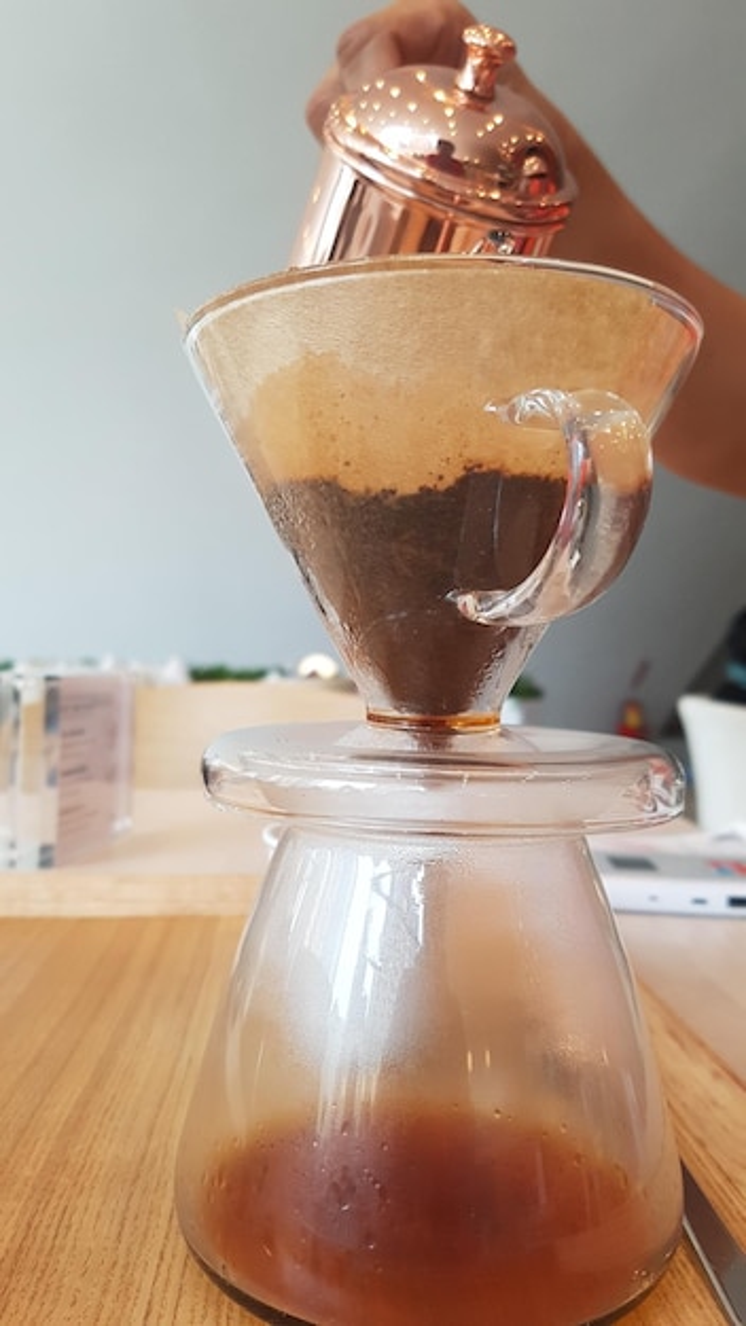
The distance separating the surface at [431, 651] and the copper kettle at pixel [437, 166] is roughly 13.7 cm.
The distance between the lens and the glass rim at pixel [433, 263] is 37.2 cm.
By my estimate, the surface at [405, 164] is 44.3 cm from the camera.
Between the surface at [573, 1085] and the glass rim at pixel [433, 263], the distance is 19.7 cm.
From the viewpoint of this photo, the surface at [573, 1085] is 38.4 cm away.
The actual distance between the surface at [405, 164] and the surface at [327, 1024] is close to 23.2 cm.
